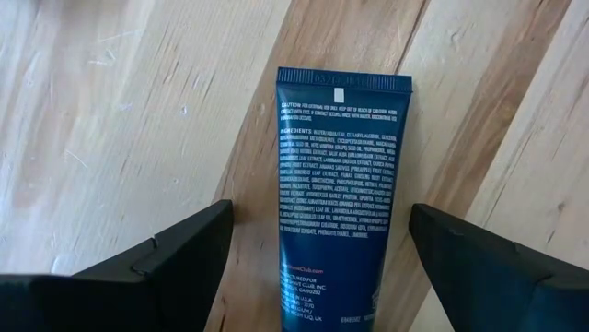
Own-frame vertical TCP shift toward the dark blue tube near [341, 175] = up
